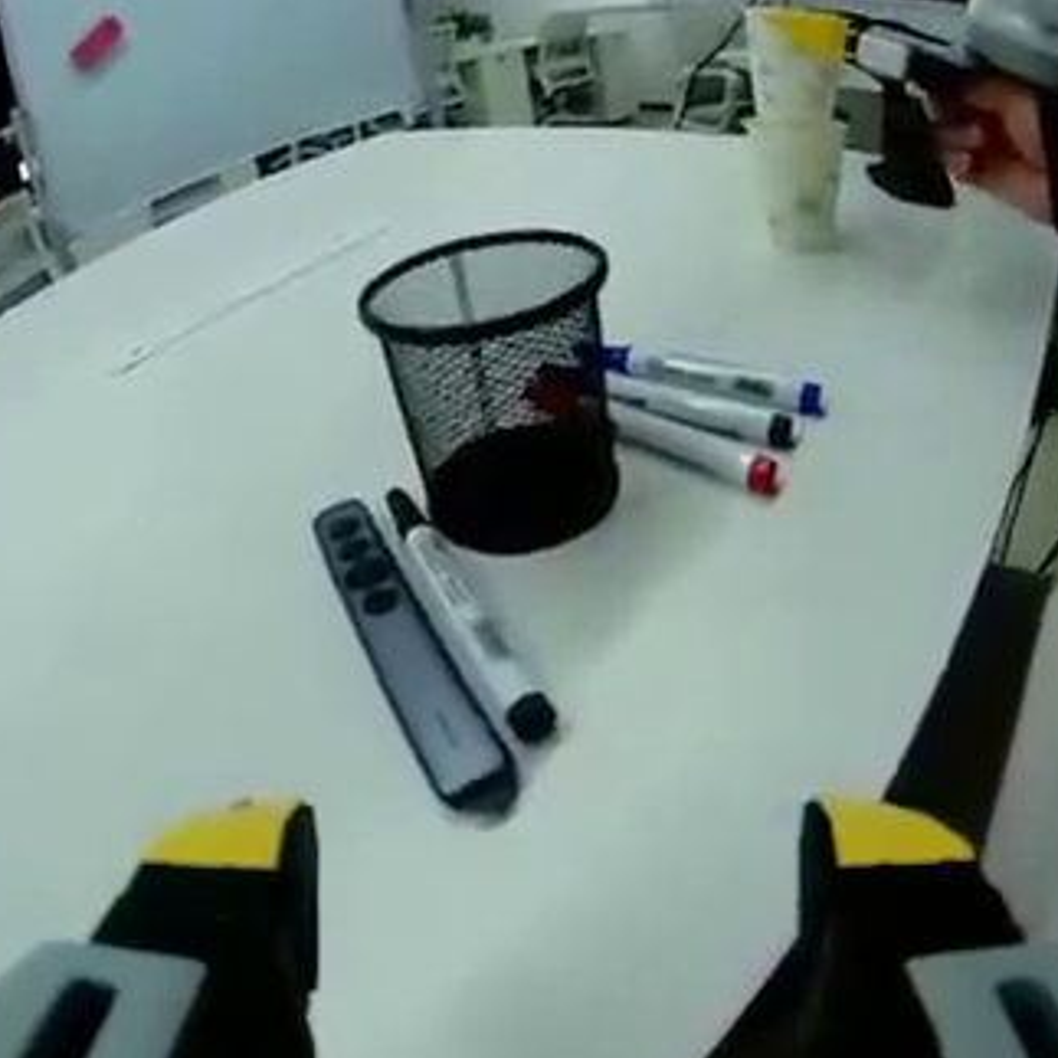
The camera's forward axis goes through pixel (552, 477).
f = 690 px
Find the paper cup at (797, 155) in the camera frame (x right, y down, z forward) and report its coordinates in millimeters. (164, -219, 413)
